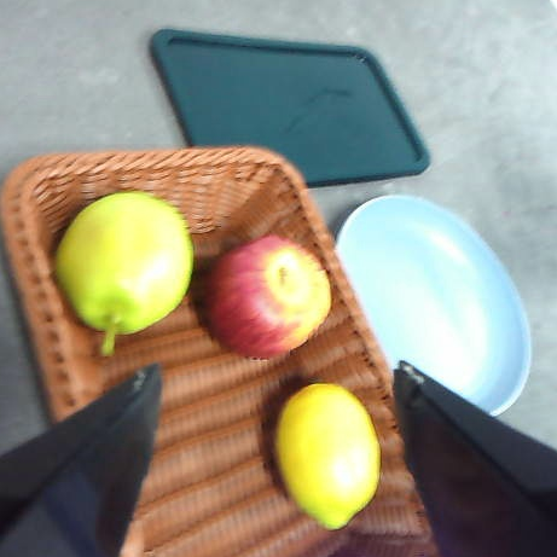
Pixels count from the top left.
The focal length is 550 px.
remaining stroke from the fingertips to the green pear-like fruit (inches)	5.8
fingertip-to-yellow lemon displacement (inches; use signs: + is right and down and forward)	(+1.1, +5.0, +5.1)
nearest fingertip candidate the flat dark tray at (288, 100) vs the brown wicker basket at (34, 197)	brown wicker basket
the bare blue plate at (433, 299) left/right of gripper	right
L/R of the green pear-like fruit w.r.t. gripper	left
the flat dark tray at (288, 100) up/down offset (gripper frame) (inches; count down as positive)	-1.6
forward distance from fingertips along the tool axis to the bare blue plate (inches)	13.2
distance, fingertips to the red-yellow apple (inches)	7.1
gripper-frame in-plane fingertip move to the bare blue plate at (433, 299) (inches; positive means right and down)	(+5.4, +4.9)
